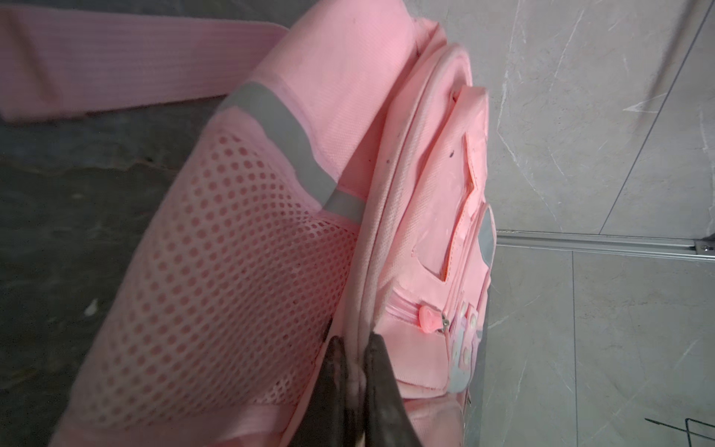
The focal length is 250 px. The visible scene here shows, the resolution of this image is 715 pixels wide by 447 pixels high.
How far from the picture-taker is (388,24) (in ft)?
0.289

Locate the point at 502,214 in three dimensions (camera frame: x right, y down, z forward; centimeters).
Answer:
(35.7, -0.2, 61.2)

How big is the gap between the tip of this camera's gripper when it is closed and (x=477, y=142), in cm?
14.2

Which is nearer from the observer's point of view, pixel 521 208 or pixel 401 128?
pixel 401 128

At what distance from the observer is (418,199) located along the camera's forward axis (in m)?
0.102

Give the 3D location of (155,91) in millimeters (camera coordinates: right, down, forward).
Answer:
(-68, -40, 85)

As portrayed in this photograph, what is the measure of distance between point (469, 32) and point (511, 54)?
54mm

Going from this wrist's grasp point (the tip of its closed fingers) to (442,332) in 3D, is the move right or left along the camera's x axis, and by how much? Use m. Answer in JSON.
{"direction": "right", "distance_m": 0.062}

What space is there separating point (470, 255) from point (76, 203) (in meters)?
0.230

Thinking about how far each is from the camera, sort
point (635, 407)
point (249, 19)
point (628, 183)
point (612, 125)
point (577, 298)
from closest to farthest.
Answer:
point (249, 19)
point (612, 125)
point (628, 183)
point (635, 407)
point (577, 298)

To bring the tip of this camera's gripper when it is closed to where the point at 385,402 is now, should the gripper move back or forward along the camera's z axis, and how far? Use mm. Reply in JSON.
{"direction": "back", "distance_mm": 36}

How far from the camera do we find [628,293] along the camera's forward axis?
0.574 metres

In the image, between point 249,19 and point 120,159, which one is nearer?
point 120,159

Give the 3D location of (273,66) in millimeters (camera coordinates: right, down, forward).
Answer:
(-23, -38, 68)

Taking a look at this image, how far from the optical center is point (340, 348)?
0.252 ft

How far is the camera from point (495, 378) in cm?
63.6

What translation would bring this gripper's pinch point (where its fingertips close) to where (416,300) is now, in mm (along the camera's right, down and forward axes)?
(36, -2, 56)

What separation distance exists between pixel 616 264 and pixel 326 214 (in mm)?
826

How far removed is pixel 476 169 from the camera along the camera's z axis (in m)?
0.178

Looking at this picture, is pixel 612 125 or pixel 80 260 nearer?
pixel 80 260

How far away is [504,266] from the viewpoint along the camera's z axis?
71.9 cm

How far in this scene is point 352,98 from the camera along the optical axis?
8.3 centimetres

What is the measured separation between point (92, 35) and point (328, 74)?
6.9 cm

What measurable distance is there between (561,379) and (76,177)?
83.4cm

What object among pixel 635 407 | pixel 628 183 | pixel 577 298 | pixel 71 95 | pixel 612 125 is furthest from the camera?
pixel 577 298

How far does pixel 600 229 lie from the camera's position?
1.898 feet

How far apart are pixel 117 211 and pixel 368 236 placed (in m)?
0.081
